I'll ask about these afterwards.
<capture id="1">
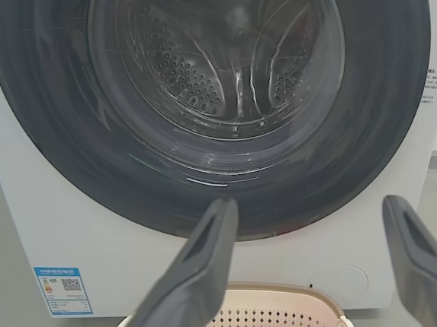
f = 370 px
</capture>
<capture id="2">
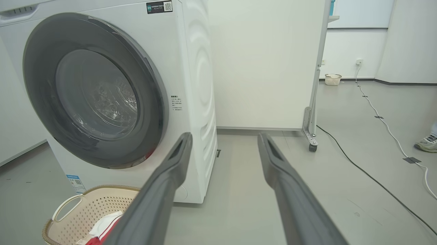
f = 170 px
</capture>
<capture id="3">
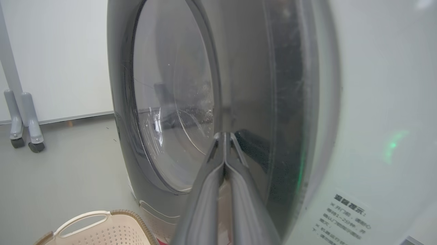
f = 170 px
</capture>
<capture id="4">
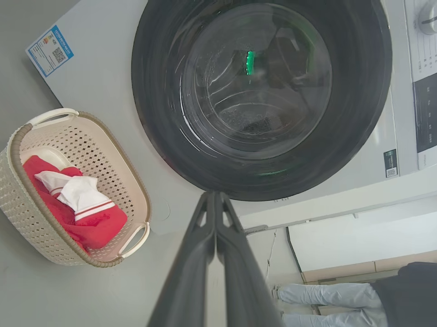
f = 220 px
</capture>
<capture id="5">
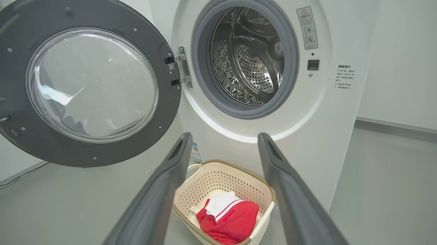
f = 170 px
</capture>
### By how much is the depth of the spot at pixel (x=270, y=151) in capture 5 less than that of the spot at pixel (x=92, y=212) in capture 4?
12.1 inches.

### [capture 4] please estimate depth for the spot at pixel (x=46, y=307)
~15.9 inches.

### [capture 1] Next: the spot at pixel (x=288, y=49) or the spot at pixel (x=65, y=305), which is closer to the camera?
The spot at pixel (x=288, y=49).

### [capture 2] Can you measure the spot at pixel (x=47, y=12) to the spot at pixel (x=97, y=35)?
~7.8 inches.

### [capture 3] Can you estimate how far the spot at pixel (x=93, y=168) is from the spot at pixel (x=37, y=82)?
~21.1 inches.

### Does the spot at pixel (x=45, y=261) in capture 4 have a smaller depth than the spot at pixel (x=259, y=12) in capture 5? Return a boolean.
False

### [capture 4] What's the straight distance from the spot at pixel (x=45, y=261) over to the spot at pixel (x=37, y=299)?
~2.8 inches.

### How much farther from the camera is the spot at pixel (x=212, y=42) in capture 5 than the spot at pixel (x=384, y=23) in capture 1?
5.3 inches.

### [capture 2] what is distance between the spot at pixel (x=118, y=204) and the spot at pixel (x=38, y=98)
~17.9 inches.

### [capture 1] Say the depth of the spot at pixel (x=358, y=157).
~17.0 inches.

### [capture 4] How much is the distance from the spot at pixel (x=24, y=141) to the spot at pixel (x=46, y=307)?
~12.8 inches.

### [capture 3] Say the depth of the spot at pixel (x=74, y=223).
~14.1 inches.

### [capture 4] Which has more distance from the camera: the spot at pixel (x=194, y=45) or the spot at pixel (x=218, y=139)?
The spot at pixel (x=218, y=139).

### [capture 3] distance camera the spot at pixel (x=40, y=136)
~31.8 inches.

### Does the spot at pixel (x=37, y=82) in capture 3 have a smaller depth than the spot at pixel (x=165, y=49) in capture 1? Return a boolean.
False

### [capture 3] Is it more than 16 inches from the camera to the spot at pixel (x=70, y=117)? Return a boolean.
True

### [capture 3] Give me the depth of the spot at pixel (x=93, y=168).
~29.8 inches.

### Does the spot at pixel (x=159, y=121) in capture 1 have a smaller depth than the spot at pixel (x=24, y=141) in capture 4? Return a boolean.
False

